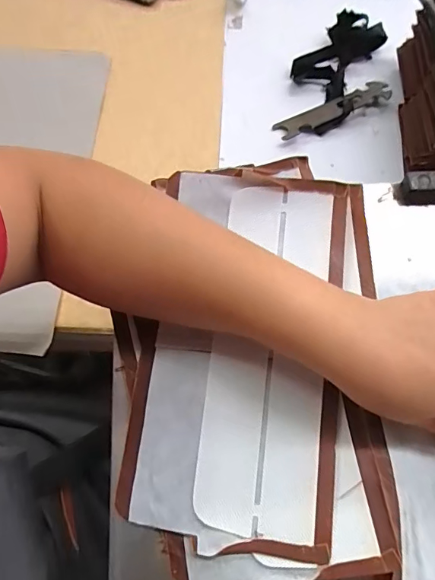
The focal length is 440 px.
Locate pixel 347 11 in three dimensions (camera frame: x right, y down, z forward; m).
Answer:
(0.149, -0.320, 0.508)

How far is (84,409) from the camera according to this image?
1.500ft

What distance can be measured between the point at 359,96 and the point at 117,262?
1.263ft

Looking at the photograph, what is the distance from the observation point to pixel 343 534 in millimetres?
242

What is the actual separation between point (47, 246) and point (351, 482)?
226 mm

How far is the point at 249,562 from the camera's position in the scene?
0.805 feet

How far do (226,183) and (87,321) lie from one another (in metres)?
0.20

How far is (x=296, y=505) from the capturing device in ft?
0.82

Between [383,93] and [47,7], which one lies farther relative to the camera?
[47,7]

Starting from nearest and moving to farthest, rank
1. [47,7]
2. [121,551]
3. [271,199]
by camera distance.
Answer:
[121,551], [271,199], [47,7]

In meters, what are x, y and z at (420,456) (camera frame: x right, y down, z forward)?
(0.121, 0.099, 0.263)

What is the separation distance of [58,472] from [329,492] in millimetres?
253

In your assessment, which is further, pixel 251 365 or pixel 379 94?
pixel 379 94

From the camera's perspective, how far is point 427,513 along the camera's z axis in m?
0.26

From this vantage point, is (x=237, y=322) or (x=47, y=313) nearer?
(x=237, y=322)

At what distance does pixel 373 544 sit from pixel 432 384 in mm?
93

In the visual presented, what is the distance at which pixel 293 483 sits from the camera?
0.25 meters

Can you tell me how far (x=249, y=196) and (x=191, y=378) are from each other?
129mm

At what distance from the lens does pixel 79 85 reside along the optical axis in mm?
538

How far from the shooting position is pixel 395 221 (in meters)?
0.32

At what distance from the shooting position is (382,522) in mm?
242

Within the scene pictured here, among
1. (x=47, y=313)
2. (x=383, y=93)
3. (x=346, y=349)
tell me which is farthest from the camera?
(x=383, y=93)

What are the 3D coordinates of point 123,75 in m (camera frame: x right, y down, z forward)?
(-0.115, -0.263, 0.543)
